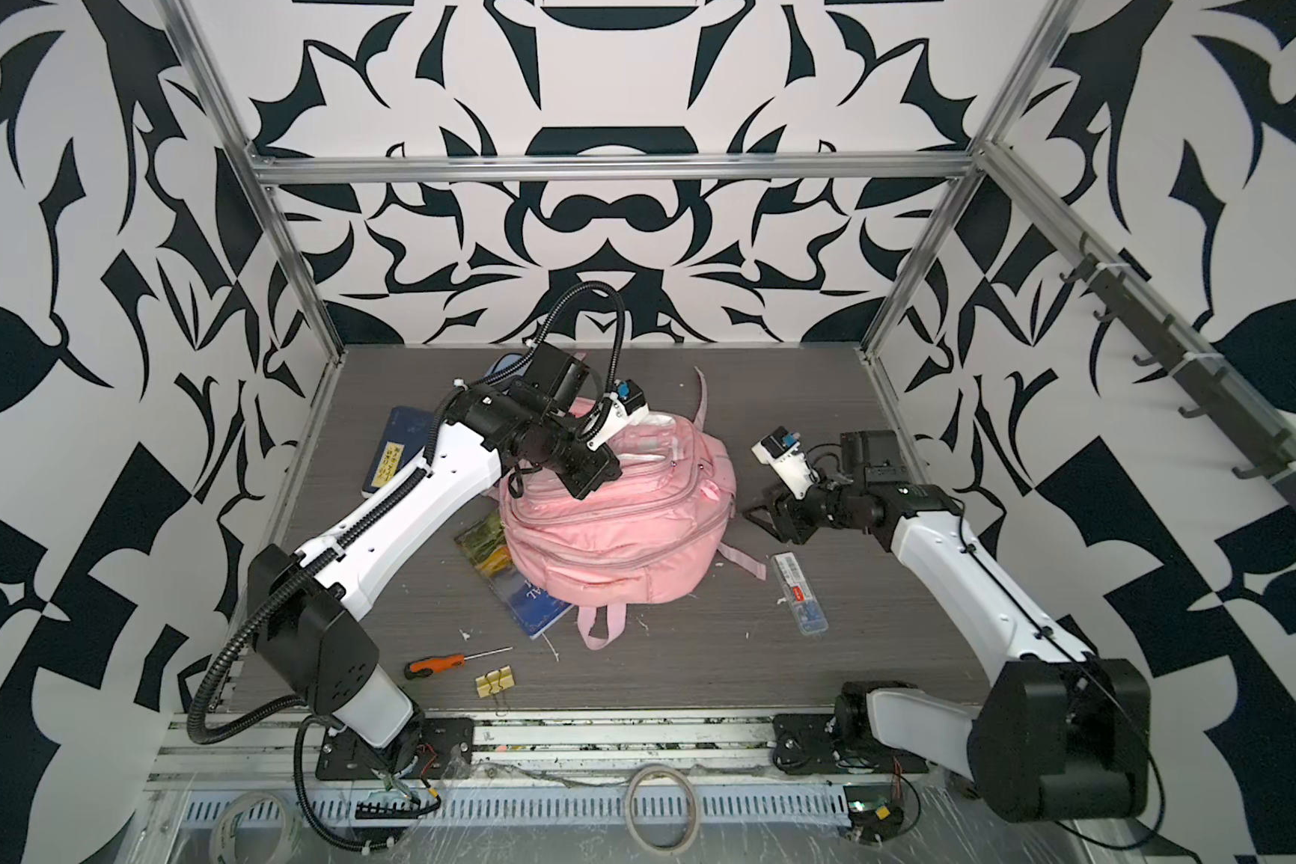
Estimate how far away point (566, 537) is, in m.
0.763
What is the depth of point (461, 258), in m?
1.124
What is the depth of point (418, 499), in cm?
48.6
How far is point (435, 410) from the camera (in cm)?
54.5
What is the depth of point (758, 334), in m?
1.277
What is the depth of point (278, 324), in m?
1.077
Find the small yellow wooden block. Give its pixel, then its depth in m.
(488, 684), 0.788 m
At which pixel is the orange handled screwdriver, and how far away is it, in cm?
(417, 669), 79.8 cm
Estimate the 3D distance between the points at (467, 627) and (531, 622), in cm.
10.0
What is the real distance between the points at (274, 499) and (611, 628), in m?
0.699
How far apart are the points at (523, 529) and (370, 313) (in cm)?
67.8
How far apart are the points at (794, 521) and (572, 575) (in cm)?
30.0
